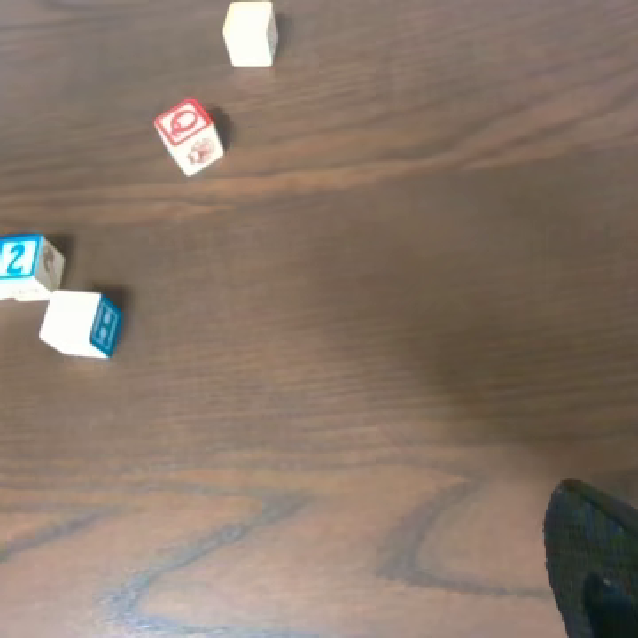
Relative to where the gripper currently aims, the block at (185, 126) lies five centimetres to the left and three centimetres up.
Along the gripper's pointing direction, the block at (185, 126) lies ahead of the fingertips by thirty centimetres.
